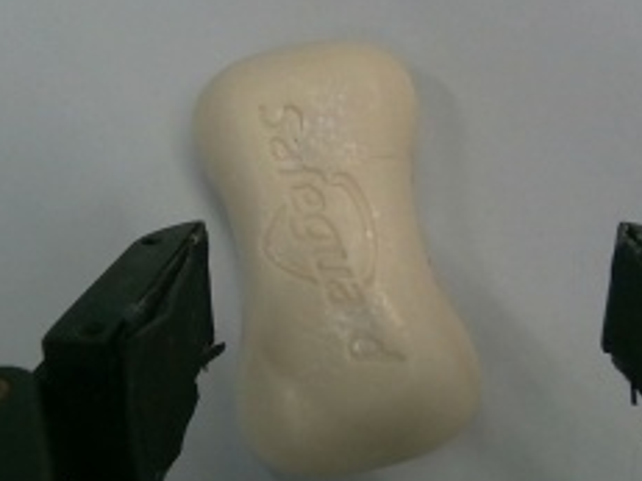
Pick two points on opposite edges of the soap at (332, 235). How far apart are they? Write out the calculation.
Actual span ≈ 8.9 cm
Endpoints: (301, 45), (371, 468)
Span in pixels = √((371 − 301)² + (468 − 45)²) = 429 px
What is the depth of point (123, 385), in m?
0.066
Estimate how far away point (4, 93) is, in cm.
16.0
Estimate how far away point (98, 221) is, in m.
0.153
